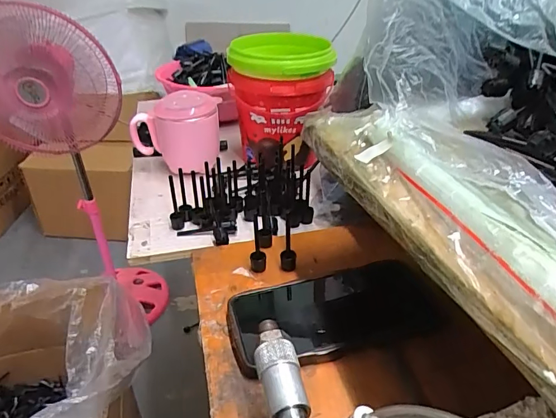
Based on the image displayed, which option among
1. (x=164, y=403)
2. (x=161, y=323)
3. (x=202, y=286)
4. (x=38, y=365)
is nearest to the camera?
(x=202, y=286)

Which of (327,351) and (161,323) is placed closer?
(327,351)

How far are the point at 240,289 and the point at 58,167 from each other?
1.343m

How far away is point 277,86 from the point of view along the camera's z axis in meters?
0.502

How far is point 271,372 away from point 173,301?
1186 millimetres

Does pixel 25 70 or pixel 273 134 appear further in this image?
pixel 25 70

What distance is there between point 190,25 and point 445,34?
1546 mm

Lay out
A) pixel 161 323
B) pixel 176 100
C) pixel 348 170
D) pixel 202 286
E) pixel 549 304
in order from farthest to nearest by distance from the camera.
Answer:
pixel 161 323 > pixel 176 100 > pixel 202 286 > pixel 348 170 > pixel 549 304

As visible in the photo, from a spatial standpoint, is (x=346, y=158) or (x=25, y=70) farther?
(x=25, y=70)

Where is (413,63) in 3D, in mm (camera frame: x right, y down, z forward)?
(87, -93, 276)

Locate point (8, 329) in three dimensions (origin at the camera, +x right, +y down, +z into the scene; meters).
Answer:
(-0.509, 0.229, 0.814)

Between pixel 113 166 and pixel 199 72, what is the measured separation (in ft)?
2.984

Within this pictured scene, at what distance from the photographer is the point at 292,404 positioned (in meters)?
0.217

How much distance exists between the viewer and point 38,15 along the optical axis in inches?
32.53

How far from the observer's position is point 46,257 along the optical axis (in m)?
1.638

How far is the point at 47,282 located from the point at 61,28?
50.5 centimetres

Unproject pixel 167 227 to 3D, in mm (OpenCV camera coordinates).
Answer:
(-122, 21, 475)

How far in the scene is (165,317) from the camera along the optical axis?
4.265ft

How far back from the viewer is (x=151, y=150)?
0.585m

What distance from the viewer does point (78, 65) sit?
3.152 feet

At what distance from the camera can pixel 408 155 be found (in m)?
0.269

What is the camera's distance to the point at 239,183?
0.560 m

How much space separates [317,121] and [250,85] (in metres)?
0.185
